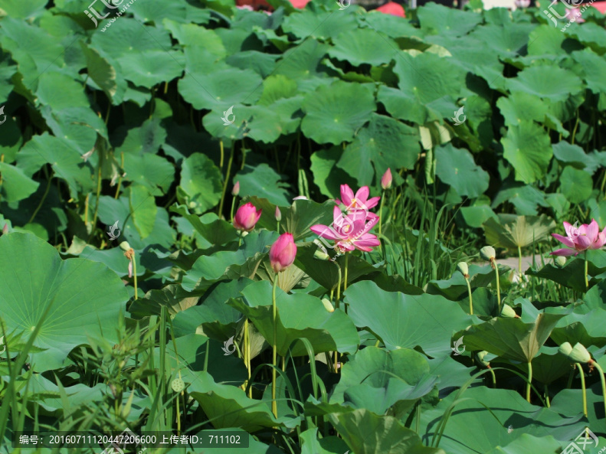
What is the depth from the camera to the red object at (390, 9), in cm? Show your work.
Edges: (376, 8), (405, 15)
True span across the view: about 21.6 cm
Span in the image = sqrt((405 - 376)^2 + (15 - 8)^2) = 30 px
Focal length: about 2850 px
Depth = focal length * true span / span in the image = 2850 * 21.6 / 30 = 2052.0 cm
